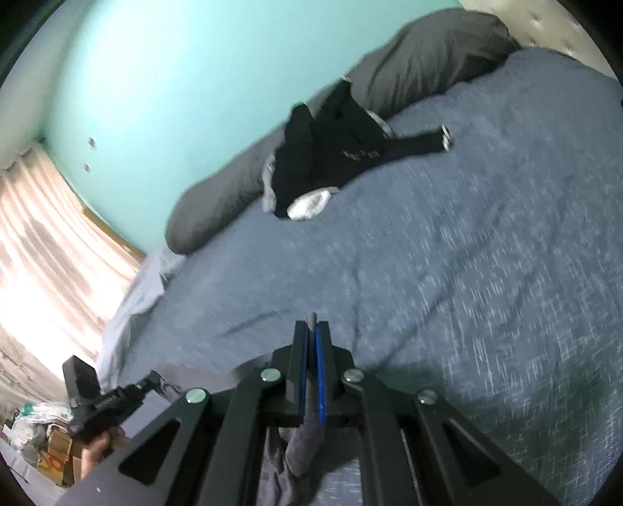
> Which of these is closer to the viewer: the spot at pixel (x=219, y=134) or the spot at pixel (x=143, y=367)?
spot at pixel (x=143, y=367)
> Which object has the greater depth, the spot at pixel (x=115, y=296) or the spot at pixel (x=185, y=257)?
spot at pixel (x=115, y=296)
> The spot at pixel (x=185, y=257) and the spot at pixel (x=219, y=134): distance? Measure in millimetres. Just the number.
700
